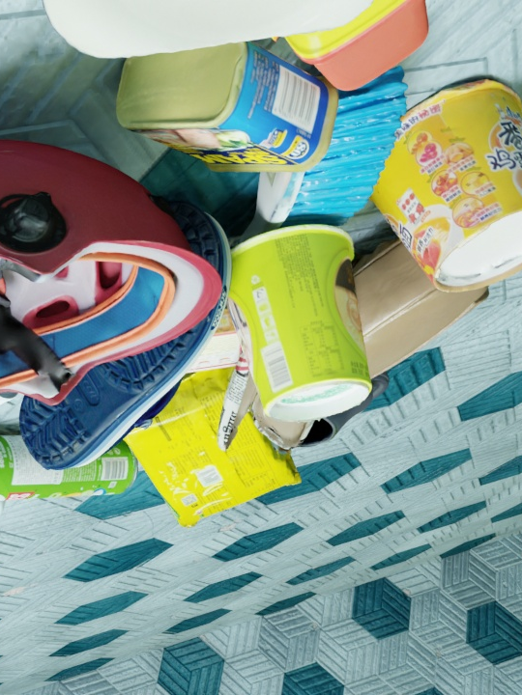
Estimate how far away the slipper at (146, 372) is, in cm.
70.1
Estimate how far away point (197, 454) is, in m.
0.911
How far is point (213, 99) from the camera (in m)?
0.484
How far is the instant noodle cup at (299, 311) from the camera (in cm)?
67.4
